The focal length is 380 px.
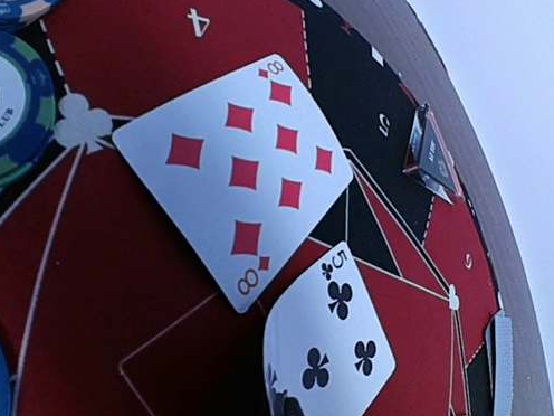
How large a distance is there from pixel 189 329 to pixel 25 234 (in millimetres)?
47

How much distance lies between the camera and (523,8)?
28.8 centimetres

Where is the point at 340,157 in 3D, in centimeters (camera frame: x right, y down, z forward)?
(2.6, -2.1, 15.5)

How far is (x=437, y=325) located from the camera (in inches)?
7.19

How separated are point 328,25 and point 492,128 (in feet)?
0.895

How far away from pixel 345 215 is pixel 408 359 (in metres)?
0.074

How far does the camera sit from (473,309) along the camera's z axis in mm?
223

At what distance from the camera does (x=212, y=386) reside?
0.302 ft

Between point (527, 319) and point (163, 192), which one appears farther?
point (527, 319)

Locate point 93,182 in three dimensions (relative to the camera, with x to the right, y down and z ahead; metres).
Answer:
(-0.045, -0.006, 0.085)

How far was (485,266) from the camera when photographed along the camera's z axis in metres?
0.260

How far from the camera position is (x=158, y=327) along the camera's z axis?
0.087 meters

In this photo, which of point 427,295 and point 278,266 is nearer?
point 278,266

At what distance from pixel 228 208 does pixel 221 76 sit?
0.048m

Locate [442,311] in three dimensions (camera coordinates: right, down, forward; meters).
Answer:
(0.092, 0.057, 0.191)

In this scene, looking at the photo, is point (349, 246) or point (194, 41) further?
point (349, 246)

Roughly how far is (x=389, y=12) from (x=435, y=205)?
170mm

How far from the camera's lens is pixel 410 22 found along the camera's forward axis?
309 millimetres

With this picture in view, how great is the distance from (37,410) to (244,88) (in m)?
0.115

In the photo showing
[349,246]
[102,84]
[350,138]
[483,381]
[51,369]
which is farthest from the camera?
[483,381]

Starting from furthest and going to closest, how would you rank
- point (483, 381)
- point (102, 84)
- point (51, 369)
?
point (483, 381) → point (102, 84) → point (51, 369)

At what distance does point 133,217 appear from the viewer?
0.297 ft

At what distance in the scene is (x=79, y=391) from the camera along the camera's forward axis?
0.227 ft
